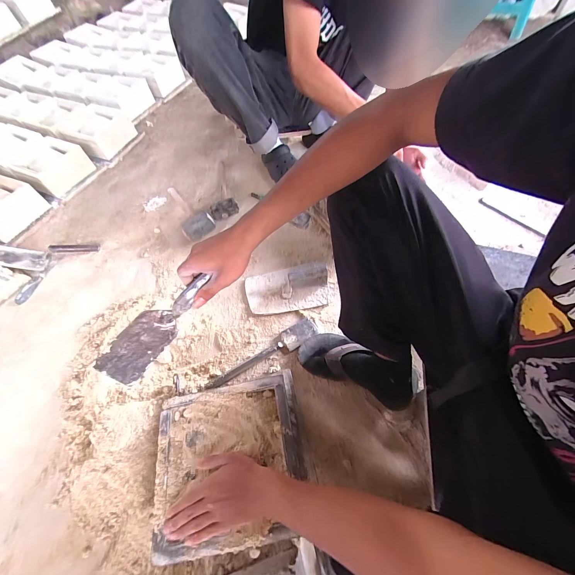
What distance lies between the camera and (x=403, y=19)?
1.043 m

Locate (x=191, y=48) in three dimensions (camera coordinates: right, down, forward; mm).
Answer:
(-190, -473, 534)

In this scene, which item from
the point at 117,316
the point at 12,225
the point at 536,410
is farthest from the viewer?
the point at 12,225

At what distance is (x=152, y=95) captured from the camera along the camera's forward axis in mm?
1201

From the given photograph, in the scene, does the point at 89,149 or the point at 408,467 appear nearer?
the point at 408,467

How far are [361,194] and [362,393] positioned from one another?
441 mm

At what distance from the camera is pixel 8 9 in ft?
4.100

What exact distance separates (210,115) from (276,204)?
3.687 feet

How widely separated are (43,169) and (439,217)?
1.284m

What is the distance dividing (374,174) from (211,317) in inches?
21.20

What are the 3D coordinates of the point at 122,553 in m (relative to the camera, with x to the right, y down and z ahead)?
(-0.301, 0.485, 0.492)

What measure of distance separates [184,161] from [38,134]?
1.829ft

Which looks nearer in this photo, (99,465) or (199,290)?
(199,290)

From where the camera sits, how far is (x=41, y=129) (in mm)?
1056

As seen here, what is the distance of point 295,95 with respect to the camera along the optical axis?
87.5cm

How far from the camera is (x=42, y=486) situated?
570mm

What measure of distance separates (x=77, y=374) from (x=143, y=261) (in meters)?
0.359

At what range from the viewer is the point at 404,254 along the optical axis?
16.21 inches

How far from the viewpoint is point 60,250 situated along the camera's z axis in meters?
0.836

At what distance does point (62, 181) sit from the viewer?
3.312 ft

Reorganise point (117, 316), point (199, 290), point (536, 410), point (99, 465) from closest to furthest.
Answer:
1. point (536, 410)
2. point (199, 290)
3. point (99, 465)
4. point (117, 316)

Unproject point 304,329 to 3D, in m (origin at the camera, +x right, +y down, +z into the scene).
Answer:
(0.043, 0.107, 0.685)
